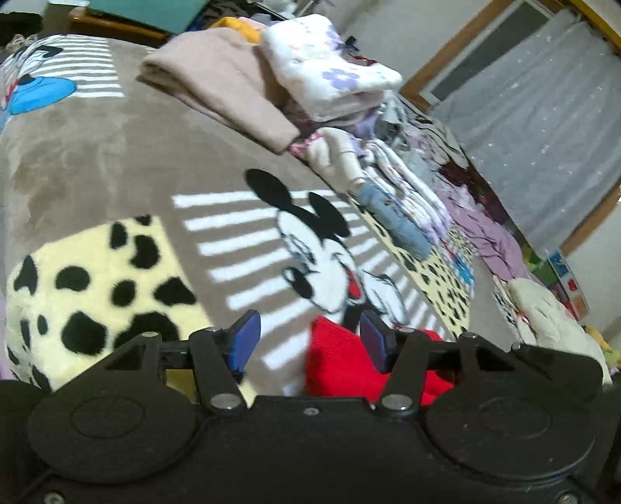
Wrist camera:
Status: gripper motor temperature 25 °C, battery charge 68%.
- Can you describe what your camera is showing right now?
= My black gripper with blue-tipped fingers is over a cartoon-mouse blanket with a red cloth on it, with piles of folded laundry behind and a pale grey curtain at the right.
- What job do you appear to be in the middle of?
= I seem to be handling or folding laundry, with a red cloth by my gripper and folded items stacked nearby.
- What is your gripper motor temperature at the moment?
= My gripper motor temperature is 25 °C.
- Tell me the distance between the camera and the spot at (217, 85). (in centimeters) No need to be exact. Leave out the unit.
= 33
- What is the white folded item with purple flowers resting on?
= It is resting on a pile of other folded fabric, next to a beige folded piece.
